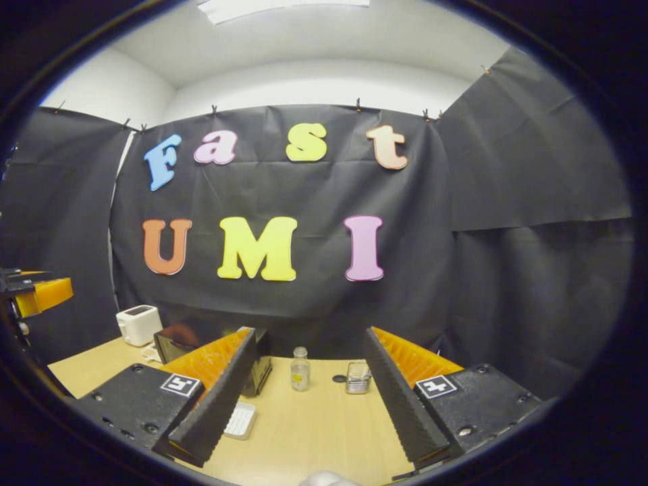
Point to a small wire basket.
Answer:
(358, 378)

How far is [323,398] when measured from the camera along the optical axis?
1.622 feet

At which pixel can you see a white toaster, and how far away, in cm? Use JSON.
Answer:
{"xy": [139, 324], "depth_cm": 61.8}

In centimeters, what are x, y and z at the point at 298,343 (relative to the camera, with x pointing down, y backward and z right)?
(50.4, -85.9, -10.9)

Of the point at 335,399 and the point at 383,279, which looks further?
the point at 383,279

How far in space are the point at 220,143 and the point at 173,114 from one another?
2.040 ft

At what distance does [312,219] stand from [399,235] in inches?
15.15

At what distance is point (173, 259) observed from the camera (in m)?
0.871

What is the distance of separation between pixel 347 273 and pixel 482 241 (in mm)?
581

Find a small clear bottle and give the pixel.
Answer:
(300, 370)

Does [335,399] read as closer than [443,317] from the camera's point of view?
Yes

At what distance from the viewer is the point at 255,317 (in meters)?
0.866

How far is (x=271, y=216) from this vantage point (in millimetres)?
908

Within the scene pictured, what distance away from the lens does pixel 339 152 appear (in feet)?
3.046

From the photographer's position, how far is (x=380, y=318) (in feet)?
2.851

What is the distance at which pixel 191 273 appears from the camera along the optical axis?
87.0cm

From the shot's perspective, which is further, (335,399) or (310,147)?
(310,147)

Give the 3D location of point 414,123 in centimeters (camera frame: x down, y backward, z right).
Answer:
(-72.9, -92.6, 49.9)

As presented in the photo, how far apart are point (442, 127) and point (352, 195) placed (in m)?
0.695

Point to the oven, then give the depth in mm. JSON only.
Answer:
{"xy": [176, 344], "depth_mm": 469}

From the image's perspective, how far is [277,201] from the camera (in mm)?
912
